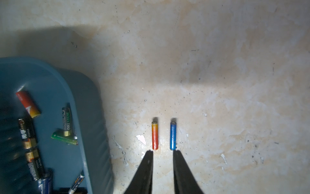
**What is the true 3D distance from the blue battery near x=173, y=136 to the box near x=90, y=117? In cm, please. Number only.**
12.1

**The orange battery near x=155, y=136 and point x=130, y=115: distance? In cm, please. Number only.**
5.1

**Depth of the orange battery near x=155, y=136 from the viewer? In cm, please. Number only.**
17.5

